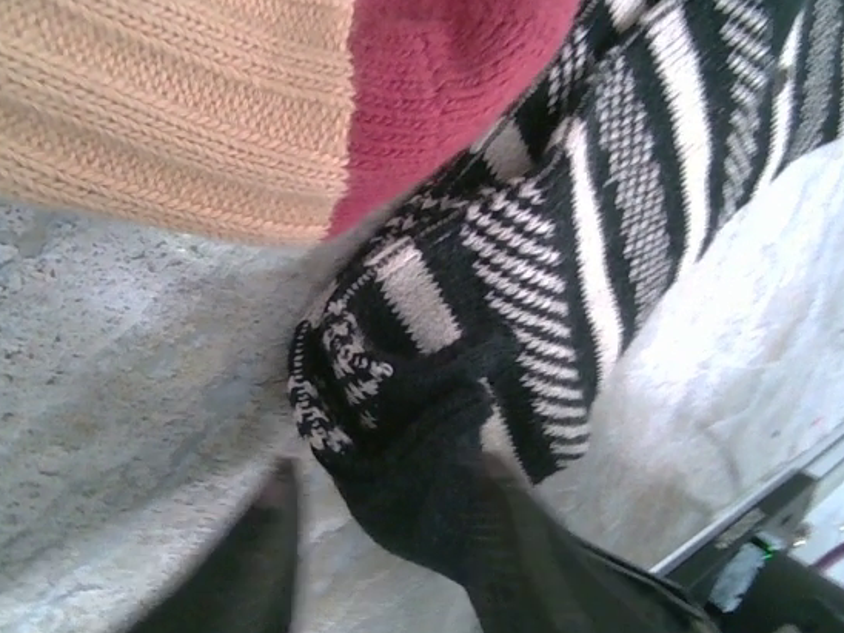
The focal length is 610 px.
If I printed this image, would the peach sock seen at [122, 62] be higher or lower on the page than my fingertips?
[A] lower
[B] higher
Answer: B
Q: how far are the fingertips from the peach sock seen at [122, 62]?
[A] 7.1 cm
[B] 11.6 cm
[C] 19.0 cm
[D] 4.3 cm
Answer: A
